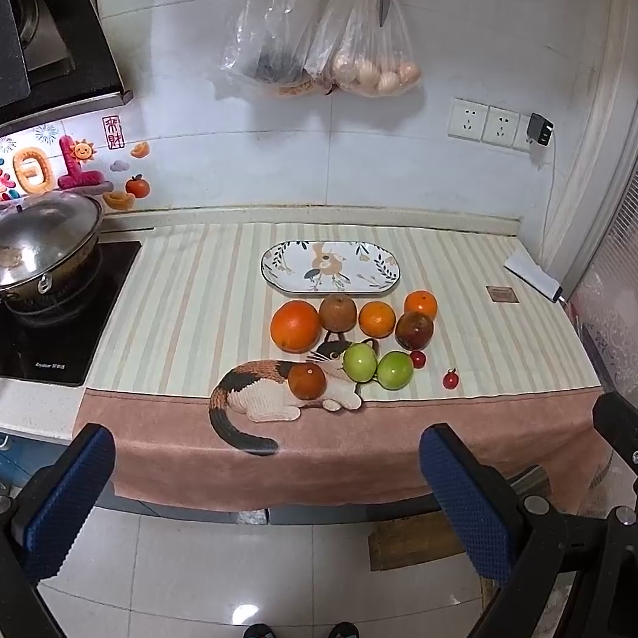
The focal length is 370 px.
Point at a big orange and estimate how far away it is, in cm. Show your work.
Location: (293, 327)
Opposite edges: (284, 350), (308, 302)
Size in the image = sqrt((308 - 284)^2 + (350 - 302)^2) = 54 px
Physical size: about 8.6 cm
Distance from the camera = focal length * physical size / size in the image = 370 * 8.6 / 54 = 58.9 cm
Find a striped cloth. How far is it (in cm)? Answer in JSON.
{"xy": [190, 294], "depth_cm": 71.4}
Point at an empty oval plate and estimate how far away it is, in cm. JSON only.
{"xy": [329, 267], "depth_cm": 74.2}
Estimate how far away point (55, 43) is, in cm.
46.3
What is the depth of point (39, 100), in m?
0.545
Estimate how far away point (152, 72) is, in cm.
60.2
